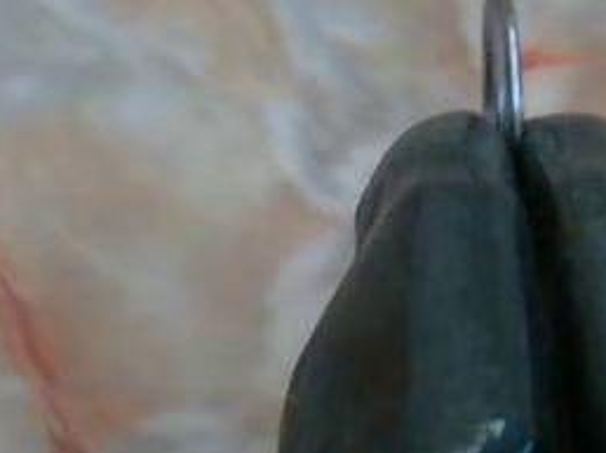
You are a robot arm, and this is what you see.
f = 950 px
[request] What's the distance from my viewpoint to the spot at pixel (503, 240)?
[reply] Relative to the camera, the spot at pixel (503, 240) sits at a depth of 6.7 cm.
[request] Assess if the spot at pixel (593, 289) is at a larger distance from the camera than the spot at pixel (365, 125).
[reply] No.
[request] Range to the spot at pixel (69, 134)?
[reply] The camera depth at the spot at pixel (69, 134) is 25.9 cm.
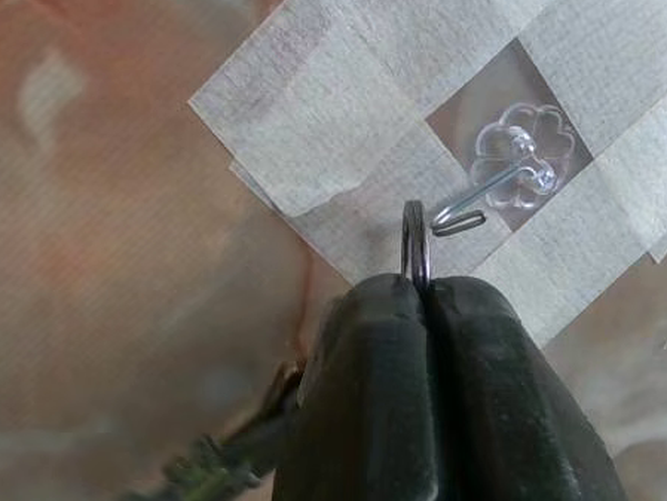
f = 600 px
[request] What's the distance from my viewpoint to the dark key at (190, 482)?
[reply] Relative to the camera, the dark key at (190, 482) sits at a depth of 14.1 cm.
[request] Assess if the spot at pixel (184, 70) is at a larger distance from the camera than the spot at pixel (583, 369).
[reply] No.
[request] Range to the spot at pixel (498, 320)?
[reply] The camera depth at the spot at pixel (498, 320) is 7.7 cm.
